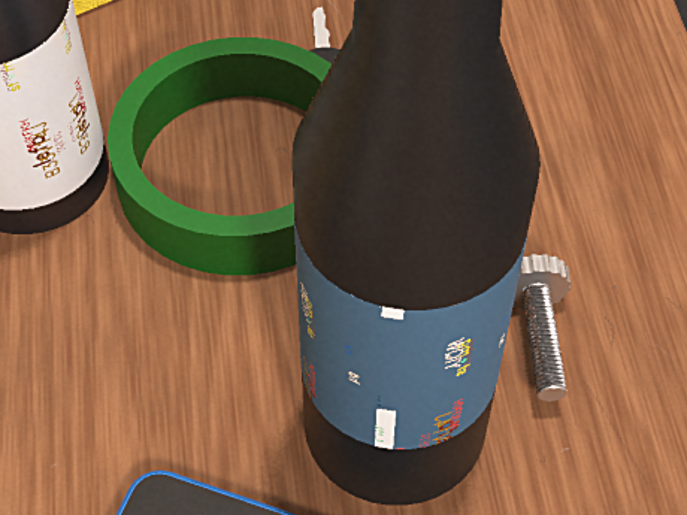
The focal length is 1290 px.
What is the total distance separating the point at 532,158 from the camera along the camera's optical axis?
0.301m

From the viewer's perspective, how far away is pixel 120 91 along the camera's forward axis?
0.506 meters

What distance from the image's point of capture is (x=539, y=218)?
1.547 feet

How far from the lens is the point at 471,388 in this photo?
0.357m

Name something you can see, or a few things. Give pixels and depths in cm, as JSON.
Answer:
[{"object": "bolt", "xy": [538, 306], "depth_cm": 43.0}, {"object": "bottle", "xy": [412, 197], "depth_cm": 28.4}]

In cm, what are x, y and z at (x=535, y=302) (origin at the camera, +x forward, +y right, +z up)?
(43.2, 6.5, -1.5)

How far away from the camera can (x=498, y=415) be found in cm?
42.5

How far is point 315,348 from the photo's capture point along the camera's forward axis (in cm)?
35.3

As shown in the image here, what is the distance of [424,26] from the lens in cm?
25.4

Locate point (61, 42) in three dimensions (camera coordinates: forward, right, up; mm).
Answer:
(411, -89, 68)

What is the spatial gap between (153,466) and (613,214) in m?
0.190

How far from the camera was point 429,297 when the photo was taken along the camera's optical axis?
1.011ft
